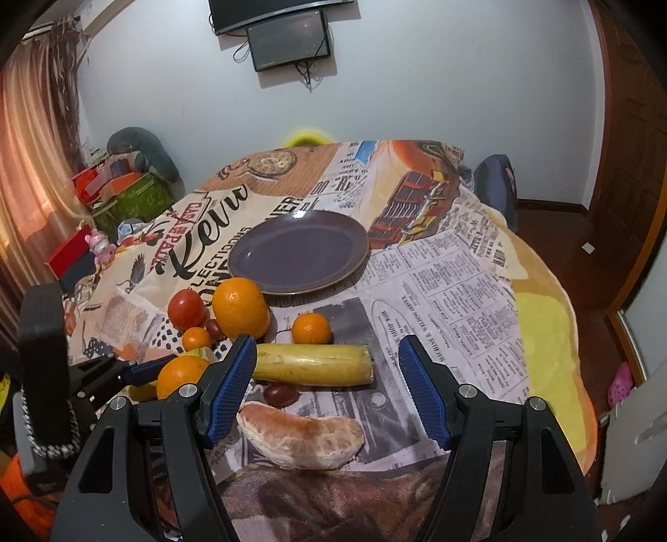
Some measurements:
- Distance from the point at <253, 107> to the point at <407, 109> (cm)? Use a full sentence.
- Between the point at <407, 109> and the point at <253, 107>, the distance is 83.4 cm.
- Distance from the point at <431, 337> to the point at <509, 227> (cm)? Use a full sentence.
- Between the point at <509, 227> and the point at <431, 337>, the distance is 128.5 cm.
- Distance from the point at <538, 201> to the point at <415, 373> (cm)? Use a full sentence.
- Between the point at <415, 373> and the point at <538, 201>, the distance is 196.7 cm.
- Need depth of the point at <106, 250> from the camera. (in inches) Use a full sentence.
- The point at <106, 250> has a depth from the camera of 29.8 in.
